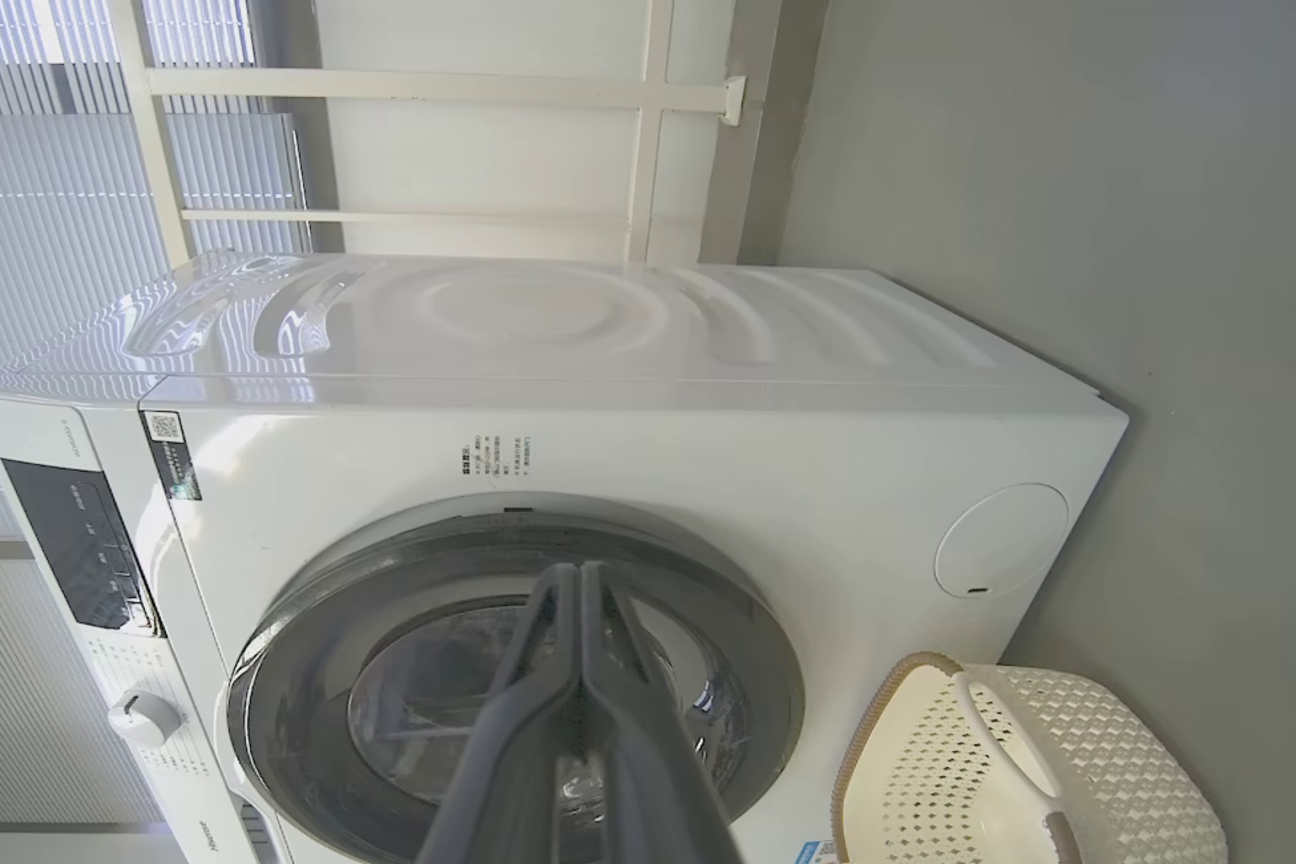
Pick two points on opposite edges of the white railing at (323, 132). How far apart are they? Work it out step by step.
Real size ≈ 75.6 cm
Endpoints: (137, 132), (659, 132)
Size in the image = 659 − 137 = 522 px
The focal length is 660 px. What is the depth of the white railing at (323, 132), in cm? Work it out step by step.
Distance from the camera = focal length × real size ÷ size in the image = 660 × 75.6 ÷ 522 = 95.6 cm
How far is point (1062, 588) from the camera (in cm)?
52.2
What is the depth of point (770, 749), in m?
0.545
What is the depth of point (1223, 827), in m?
0.376
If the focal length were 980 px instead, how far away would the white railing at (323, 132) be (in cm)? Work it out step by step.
Distance from the camera = focal length × real size ÷ size in the image = 980 × 75.6 ÷ 522 = 141.9 cm
